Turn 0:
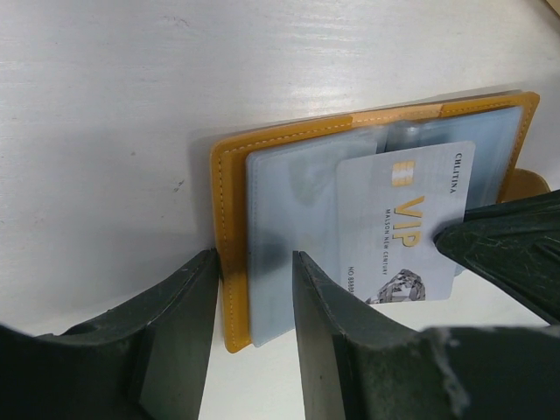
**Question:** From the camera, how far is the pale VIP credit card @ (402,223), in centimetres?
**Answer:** roughly 16.6 cm

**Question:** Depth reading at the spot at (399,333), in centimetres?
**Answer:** roughly 7.2 cm

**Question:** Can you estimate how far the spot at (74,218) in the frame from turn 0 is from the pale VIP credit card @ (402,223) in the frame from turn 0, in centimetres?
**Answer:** roughly 12.8 cm

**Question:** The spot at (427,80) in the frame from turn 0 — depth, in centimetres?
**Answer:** roughly 15.6 cm

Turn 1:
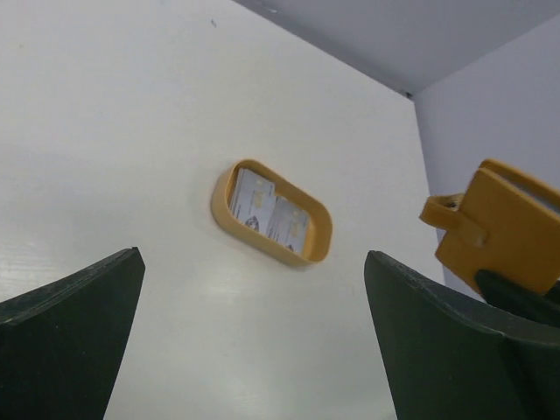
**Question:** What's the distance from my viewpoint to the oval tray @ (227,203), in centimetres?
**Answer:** roughly 51.0 cm

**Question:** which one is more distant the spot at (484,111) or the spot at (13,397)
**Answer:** the spot at (484,111)

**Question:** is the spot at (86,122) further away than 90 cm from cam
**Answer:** nope

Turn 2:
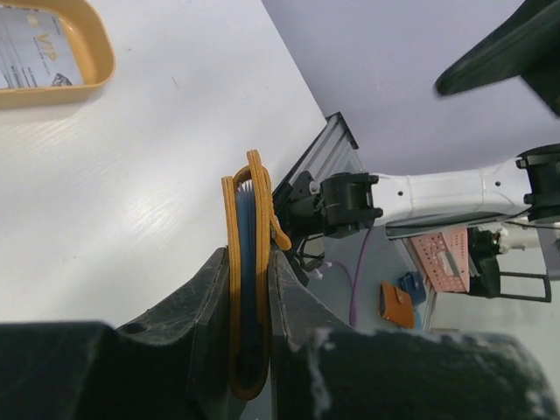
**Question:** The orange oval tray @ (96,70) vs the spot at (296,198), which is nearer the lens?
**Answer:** the orange oval tray @ (96,70)

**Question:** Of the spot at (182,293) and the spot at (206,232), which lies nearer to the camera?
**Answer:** the spot at (182,293)

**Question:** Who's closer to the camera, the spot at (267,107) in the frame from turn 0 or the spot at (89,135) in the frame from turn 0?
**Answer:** the spot at (89,135) in the frame from turn 0

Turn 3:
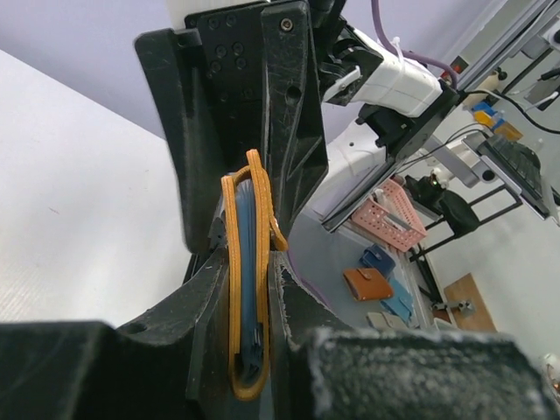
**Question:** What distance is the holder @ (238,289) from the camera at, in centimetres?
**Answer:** roughly 11.5 cm

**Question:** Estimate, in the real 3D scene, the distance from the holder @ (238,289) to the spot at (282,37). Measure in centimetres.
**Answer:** roughly 13.1 cm

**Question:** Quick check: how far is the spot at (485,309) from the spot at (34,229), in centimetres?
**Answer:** roughly 262.9 cm

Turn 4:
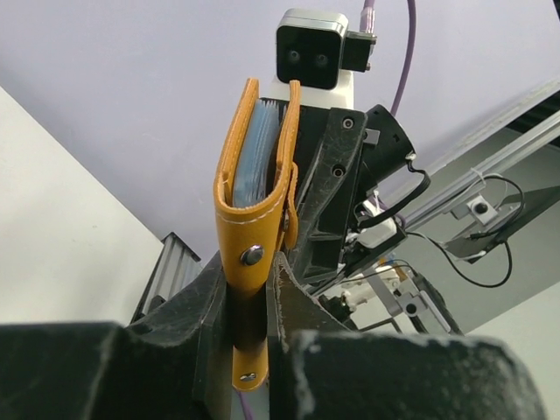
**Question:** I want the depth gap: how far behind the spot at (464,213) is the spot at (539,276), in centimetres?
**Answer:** roughly 172.8 cm

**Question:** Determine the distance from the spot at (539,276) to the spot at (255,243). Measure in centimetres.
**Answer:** roughly 302.6 cm

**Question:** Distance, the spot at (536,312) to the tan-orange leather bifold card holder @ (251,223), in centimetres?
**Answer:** roughly 291.0 cm

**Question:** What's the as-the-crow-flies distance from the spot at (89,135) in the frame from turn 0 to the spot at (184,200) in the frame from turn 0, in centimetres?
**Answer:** roughly 3.7 cm

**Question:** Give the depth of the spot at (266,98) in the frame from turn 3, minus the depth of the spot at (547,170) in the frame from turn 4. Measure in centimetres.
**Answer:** -282.5 cm

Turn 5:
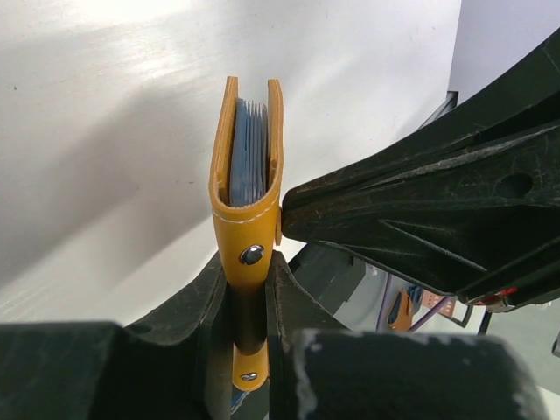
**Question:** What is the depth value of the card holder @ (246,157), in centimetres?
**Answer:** roughly 10.6 cm

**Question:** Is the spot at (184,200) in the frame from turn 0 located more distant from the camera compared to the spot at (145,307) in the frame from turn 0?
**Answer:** yep

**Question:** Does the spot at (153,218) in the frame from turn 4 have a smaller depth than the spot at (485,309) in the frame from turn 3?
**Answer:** yep

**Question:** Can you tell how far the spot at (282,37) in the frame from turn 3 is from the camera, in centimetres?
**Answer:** roughly 18.7 cm

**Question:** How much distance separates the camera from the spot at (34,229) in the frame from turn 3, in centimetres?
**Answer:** roughly 49.3 cm

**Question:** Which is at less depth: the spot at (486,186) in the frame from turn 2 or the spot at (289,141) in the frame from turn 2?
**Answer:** the spot at (486,186) in the frame from turn 2

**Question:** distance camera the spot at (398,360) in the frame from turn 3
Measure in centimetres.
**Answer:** roughly 3.2 cm

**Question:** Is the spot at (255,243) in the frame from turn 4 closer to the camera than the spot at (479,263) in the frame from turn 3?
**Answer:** yep

